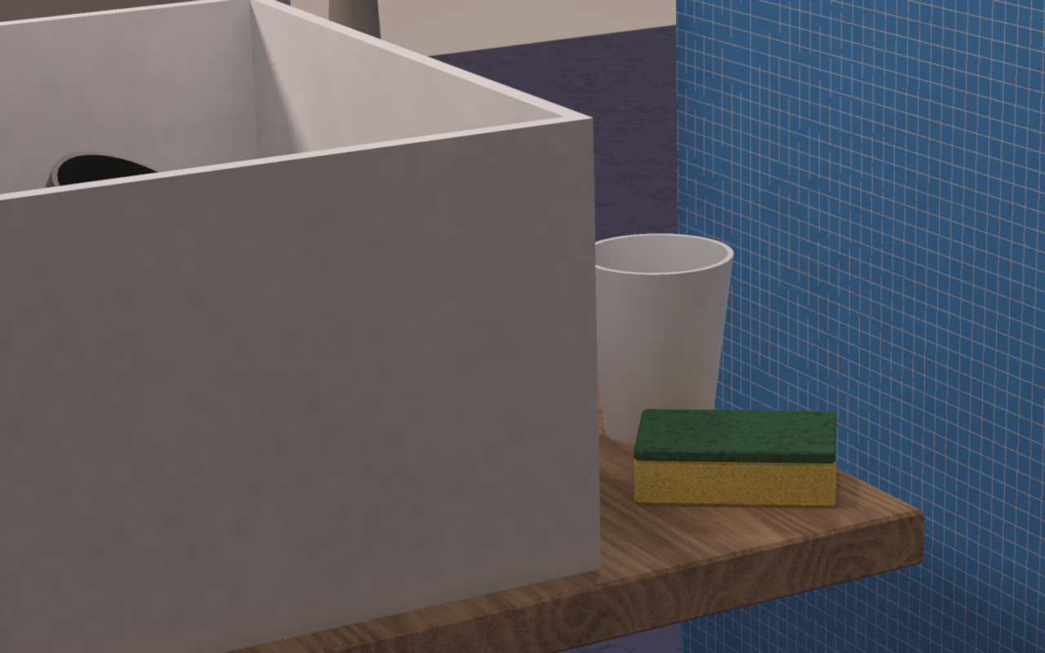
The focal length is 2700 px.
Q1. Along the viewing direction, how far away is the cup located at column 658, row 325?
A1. about 1.43 m

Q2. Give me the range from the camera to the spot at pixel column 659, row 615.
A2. about 1.29 m

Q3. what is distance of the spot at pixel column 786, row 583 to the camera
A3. about 1.32 m

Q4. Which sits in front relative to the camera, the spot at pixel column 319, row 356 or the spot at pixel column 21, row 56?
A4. the spot at pixel column 319, row 356

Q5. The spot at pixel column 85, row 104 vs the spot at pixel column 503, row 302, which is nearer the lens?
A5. the spot at pixel column 503, row 302

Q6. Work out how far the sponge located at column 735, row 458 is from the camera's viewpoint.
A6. about 1.36 m

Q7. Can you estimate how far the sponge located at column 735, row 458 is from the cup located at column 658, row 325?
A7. about 0.10 m

